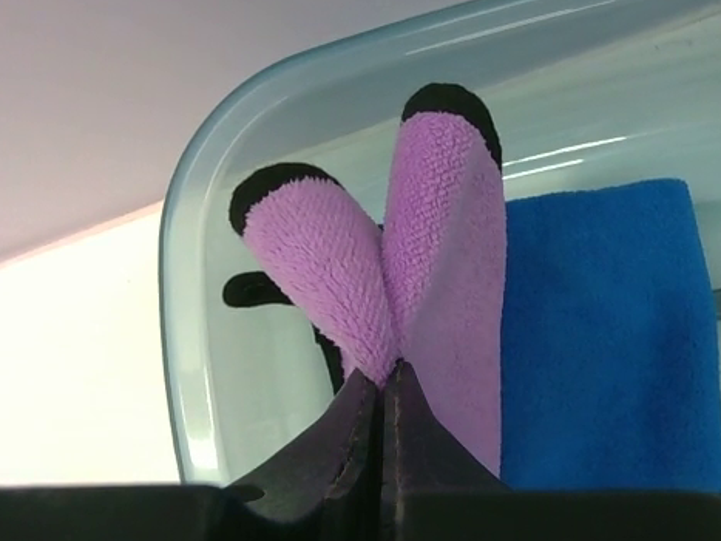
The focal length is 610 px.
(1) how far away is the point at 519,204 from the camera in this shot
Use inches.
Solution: 10.3
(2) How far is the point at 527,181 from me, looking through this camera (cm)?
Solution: 30.7
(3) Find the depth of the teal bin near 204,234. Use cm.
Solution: 24.3
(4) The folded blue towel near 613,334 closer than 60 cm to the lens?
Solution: yes
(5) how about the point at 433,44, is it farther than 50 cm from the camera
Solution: no
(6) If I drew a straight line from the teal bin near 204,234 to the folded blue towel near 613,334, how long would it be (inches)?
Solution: 6.6
